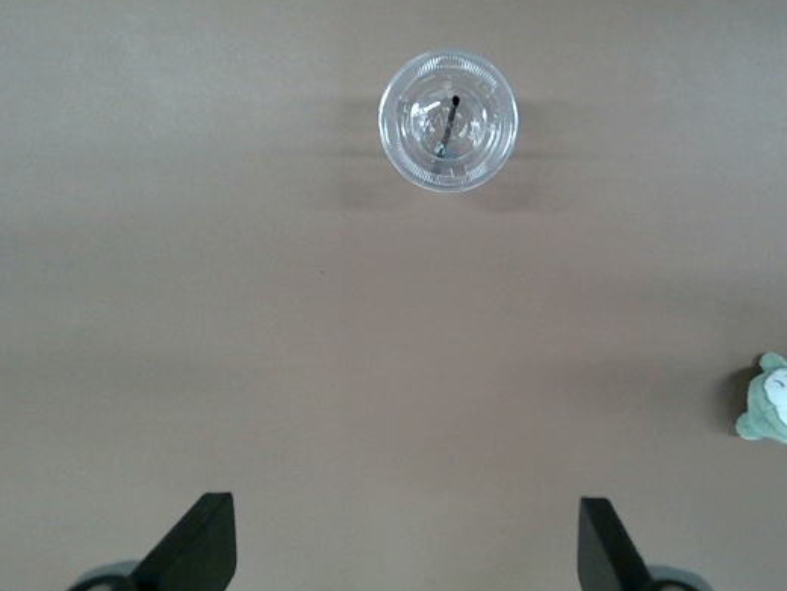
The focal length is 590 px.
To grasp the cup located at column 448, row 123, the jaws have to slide right.
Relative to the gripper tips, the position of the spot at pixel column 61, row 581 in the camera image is lower.
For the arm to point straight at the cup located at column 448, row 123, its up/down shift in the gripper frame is 0.154 m up.
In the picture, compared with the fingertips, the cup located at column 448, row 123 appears higher.
